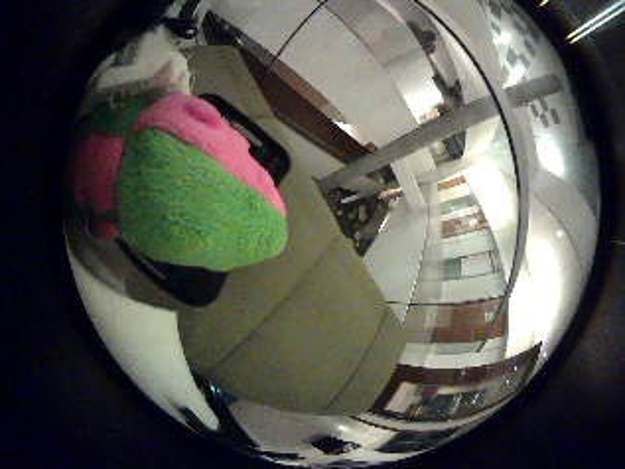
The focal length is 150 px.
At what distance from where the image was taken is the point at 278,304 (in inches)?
17.16

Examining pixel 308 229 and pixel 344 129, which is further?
pixel 344 129

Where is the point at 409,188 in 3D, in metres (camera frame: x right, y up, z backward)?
(3.287, 1.446, -4.227)

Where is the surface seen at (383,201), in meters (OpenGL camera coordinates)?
(3.009, 1.290, -5.751)

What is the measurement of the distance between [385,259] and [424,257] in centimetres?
95.8

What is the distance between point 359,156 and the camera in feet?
15.633

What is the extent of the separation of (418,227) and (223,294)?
4524mm

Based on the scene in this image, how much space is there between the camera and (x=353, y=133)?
3.731m

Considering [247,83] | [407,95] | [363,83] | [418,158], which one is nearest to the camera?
[247,83]

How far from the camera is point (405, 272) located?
2782 mm

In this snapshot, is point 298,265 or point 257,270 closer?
point 257,270

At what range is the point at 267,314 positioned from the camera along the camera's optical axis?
1.344 feet

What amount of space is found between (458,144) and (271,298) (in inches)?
311.23

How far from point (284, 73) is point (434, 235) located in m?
5.748

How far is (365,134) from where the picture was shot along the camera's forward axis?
12.152 ft

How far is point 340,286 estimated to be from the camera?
59.4 centimetres

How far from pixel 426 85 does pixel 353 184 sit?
14.757 feet

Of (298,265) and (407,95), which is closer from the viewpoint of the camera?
(298,265)

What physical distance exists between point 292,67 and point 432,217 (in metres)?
5.681

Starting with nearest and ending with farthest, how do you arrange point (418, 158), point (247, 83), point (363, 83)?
point (247, 83) < point (363, 83) < point (418, 158)

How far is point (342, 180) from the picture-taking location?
17.573ft

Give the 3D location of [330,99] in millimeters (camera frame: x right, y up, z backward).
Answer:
(378, 3472, -2819)

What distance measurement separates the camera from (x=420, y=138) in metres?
2.825
